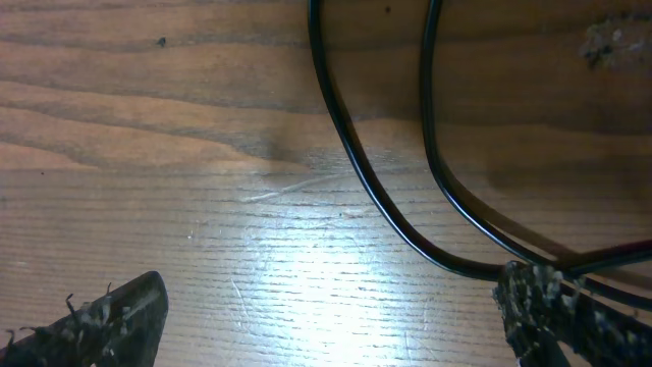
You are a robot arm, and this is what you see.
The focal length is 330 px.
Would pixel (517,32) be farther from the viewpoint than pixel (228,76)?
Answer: Nope.
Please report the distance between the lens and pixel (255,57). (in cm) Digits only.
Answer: 13.1
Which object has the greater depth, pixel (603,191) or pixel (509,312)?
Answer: pixel (603,191)
